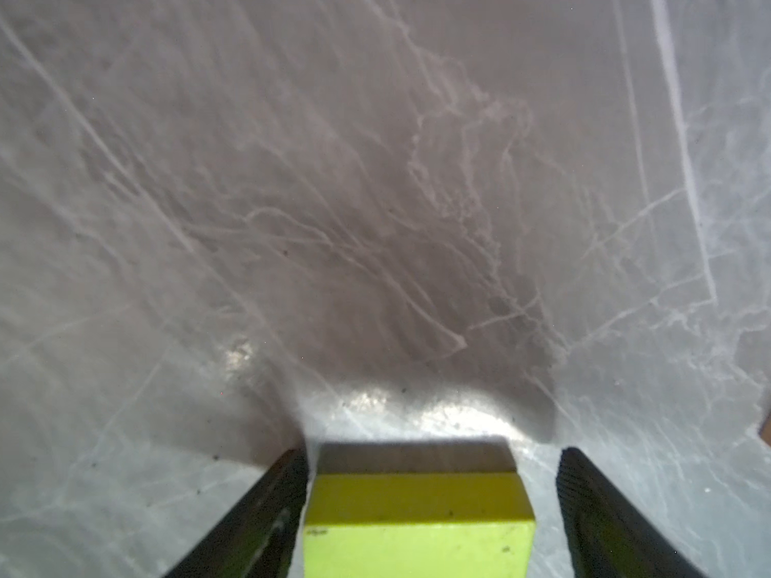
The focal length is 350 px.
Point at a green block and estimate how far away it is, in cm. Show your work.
Location: (430, 529)
Endpoints: (304, 529), (534, 529)
Size in pixels = 534 - 304 = 230 px
Actual size ≈ 5.9 cm
Distance from the camera = focal length * actual size / size in pixels = 350 * 5.9 / 230 = 9.0 cm
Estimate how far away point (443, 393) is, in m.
0.095
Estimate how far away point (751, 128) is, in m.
0.082
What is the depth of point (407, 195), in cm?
8.0
